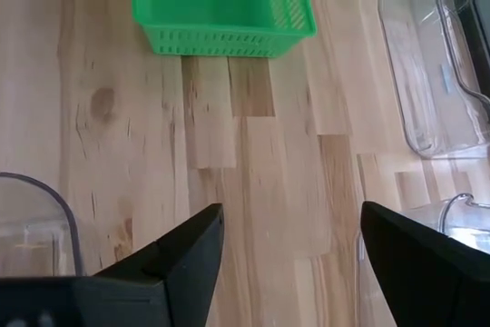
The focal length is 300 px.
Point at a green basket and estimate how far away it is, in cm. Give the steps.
Position in the image: (192, 27)
Opposite edges: (143, 28), (315, 28)
Size in the image = 315 - 143 = 172 px
Actual size ~ 14.5 cm
Depth = focal length * actual size / size in the image = 300 * 14.5 / 172 = 25.3 cm
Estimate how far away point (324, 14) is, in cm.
35.2
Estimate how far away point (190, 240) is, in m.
0.073
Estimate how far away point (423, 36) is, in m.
0.398
